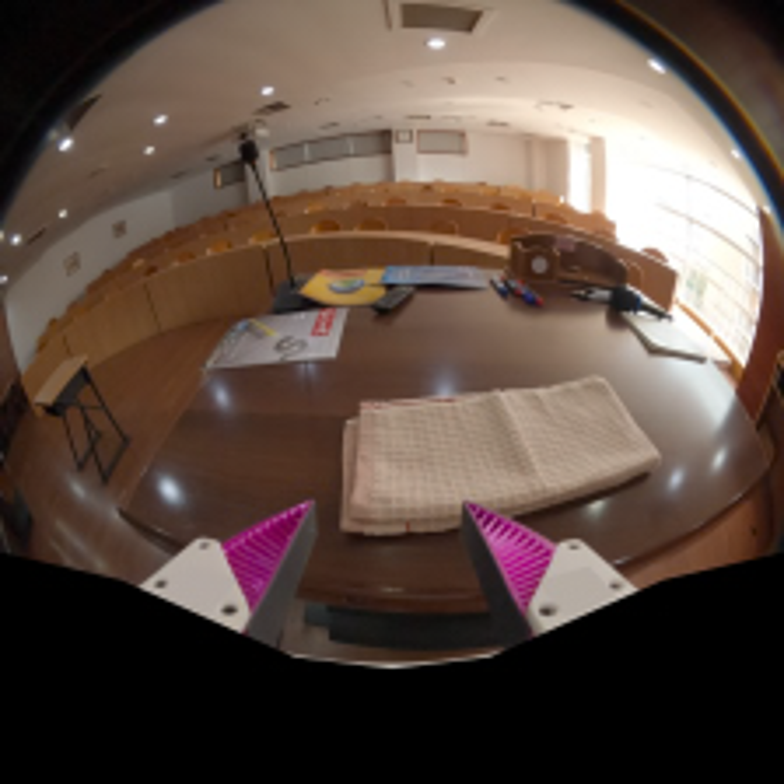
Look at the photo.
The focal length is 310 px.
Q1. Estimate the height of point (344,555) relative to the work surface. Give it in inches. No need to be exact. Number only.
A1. 0

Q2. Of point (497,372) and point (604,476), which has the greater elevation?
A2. point (604,476)

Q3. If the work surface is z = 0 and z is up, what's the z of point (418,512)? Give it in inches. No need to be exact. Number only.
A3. 1

